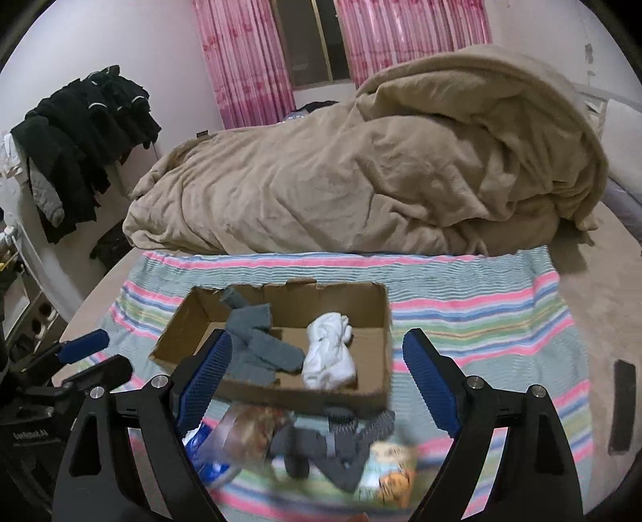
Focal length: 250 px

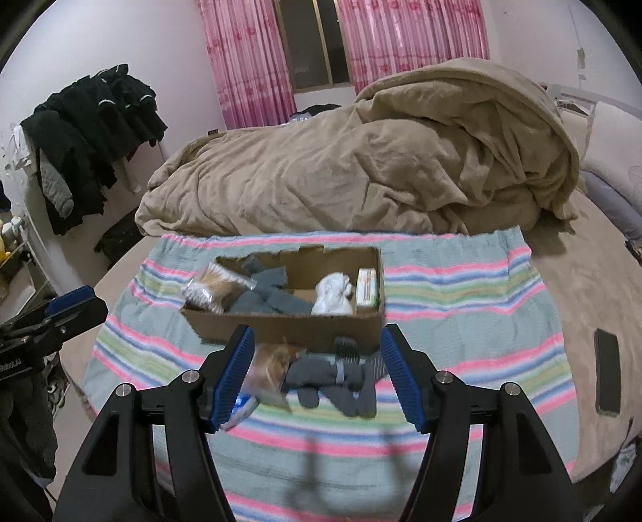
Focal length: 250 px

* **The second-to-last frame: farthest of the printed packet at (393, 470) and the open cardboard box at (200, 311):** the open cardboard box
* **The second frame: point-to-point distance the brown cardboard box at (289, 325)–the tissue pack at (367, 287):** 9.9 cm
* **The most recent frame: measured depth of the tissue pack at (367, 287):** 28.2 cm
